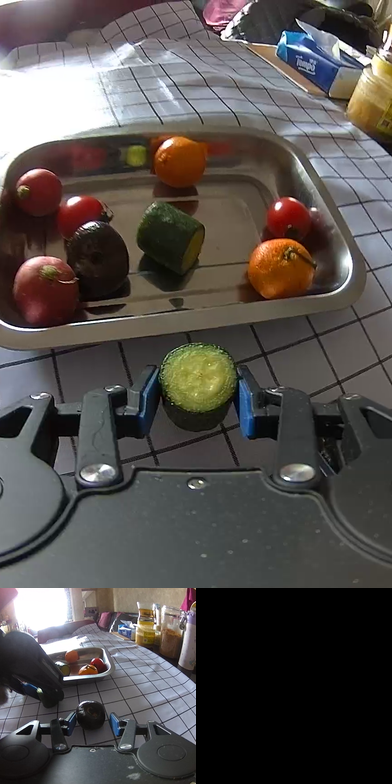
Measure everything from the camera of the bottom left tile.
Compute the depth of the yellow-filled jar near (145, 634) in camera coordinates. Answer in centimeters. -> 38.2 centimeters.
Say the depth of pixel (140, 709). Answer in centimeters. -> 17.7 centimeters.
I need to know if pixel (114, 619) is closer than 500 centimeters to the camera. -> Yes.
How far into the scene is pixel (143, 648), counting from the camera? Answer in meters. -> 0.397 meters.
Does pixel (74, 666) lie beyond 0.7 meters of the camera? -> No.
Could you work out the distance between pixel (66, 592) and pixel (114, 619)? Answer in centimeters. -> 233.1 centimeters.
